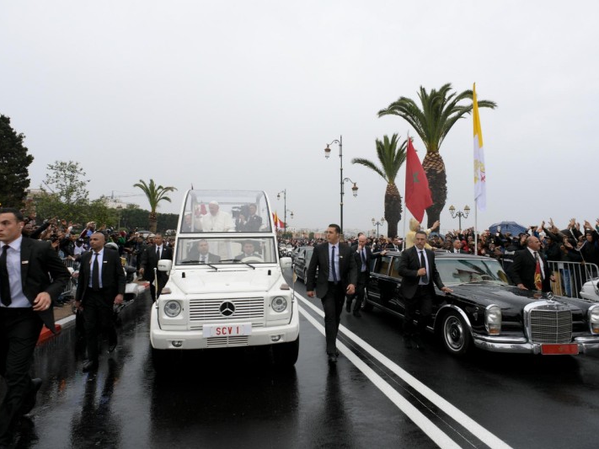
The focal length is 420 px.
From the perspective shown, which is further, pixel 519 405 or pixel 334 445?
pixel 519 405

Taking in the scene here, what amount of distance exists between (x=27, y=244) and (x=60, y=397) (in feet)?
6.44

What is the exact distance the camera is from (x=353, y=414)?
424cm

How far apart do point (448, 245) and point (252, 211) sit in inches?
396

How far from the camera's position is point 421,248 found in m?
7.22

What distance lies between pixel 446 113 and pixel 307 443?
2034 cm

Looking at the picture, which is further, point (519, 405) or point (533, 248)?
point (533, 248)

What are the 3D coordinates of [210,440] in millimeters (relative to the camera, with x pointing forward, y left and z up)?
(3632, 785, -1902)

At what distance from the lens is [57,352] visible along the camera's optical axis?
6.61 metres

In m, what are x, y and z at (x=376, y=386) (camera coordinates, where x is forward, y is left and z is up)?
(5.07, -0.93, -1.97)

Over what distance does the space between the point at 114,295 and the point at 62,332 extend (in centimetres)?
278

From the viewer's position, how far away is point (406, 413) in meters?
4.25

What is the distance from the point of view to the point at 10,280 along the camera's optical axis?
12.3 ft

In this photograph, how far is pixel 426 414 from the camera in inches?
166

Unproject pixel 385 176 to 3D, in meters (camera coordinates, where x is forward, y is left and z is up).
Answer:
(28.45, -5.86, 3.28)

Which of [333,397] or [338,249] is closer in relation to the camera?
[333,397]

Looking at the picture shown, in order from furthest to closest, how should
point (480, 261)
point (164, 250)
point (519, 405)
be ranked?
1. point (164, 250)
2. point (480, 261)
3. point (519, 405)

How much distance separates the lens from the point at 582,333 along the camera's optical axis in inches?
233

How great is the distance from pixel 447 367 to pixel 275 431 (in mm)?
3046

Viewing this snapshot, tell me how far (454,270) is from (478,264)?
572 mm

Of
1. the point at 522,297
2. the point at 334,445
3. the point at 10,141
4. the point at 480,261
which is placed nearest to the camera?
the point at 334,445

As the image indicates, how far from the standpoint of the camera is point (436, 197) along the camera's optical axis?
22.0 metres

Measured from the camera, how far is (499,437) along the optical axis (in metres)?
3.71
